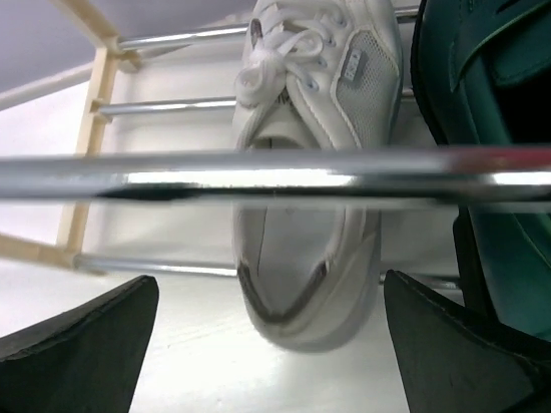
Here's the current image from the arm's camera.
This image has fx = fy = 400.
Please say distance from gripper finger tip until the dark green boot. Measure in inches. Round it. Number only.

5

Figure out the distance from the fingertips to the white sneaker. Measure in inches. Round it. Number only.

3

